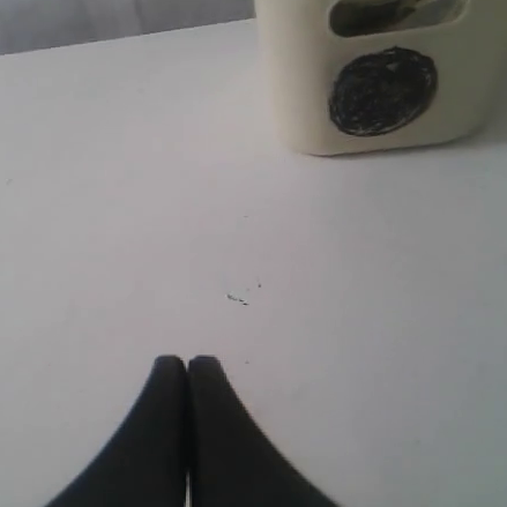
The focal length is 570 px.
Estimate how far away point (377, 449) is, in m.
0.245
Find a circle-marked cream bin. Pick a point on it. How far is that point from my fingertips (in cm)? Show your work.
Where the fingertips would meet: at (186, 397), depth ≈ 12.0 cm
Circle-marked cream bin: at (386, 86), depth ≈ 37.5 cm
Forward = object depth - fingertip depth = 37.5 - 12.0 = 25.5 cm
Right of the fingertips ≈ 13.5 cm
Down from the fingertips ≈ -13.6 cm
Distance = √(forward² + right² + down²) = √(25.5² + 13.5² + (-13.6)²) = 31.9 cm
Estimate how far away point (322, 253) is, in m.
0.348
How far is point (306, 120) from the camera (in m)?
0.406
